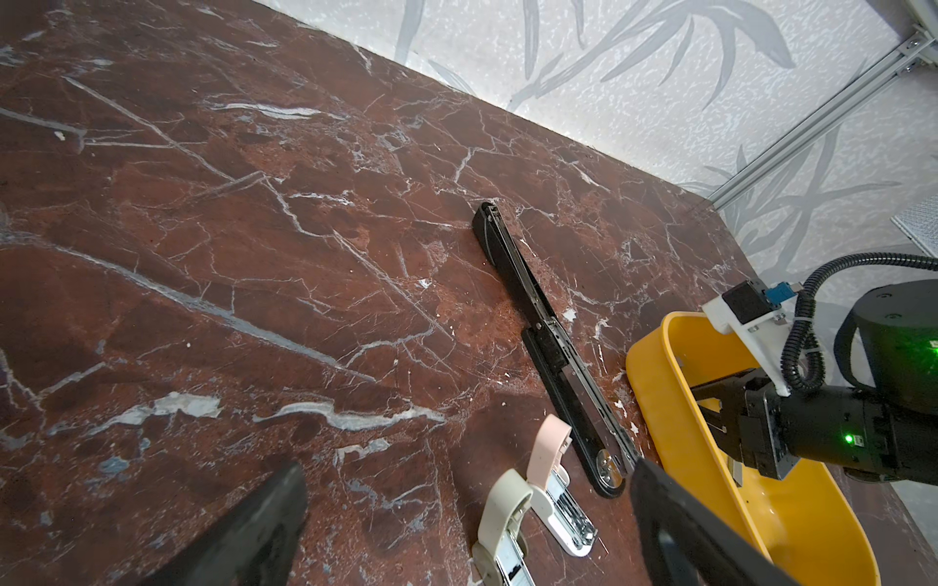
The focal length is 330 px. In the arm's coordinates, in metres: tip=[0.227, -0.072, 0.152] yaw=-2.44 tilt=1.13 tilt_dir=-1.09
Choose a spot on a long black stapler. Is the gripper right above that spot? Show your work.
Long black stapler: at (604, 446)
Going straight down, the gripper lands at: (363, 515)
Error right in the image ≈ 0.194 m
Error up in the image ≈ 0.048 m
Image right, in the arm's axes = (cos(yaw), sin(yaw)) = (cos(-2.44), sin(-2.44)) = (-0.764, -0.645)
Image up, in the arm's axes = (-sin(yaw), cos(yaw)) = (0.645, -0.764)
Move = error right × image right + error up × image up = 0.194 × (-0.764, -0.645) + 0.048 × (0.645, -0.764) = (-0.117, -0.162) m
Goal = tip + move = (0.227, -0.072) + (-0.117, -0.162) = (0.110, -0.234) m
Length of the move = √((-0.117)² + (-0.162)²) = 0.200 m
Lined up (within 0.02 m)? 0.200 ≥ 0.02, so no
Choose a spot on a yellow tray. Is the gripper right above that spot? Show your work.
Yellow tray: at (793, 515)
Going straight down, the gripper lands at: (363, 515)
Error right in the image ≈ 0.430 m
Error up in the image ≈ 0.003 m
Image right, in the arm's axes = (cos(yaw), sin(yaw)) = (cos(-2.44), sin(-2.44)) = (-0.764, -0.645)
Image up, in the arm's axes = (-sin(yaw), cos(yaw)) = (0.645, -0.764)
Move = error right × image right + error up × image up = 0.430 × (-0.764, -0.645) + 0.003 × (0.645, -0.764) = (-0.327, -0.280) m
Goal = tip + move = (0.227, -0.072) + (-0.327, -0.280) = (-0.100, -0.352) m
Length of the move = √((-0.327)² + (-0.280)²) = 0.430 m
Lined up (within 0.02 m)? 0.430 ≥ 0.02, so no
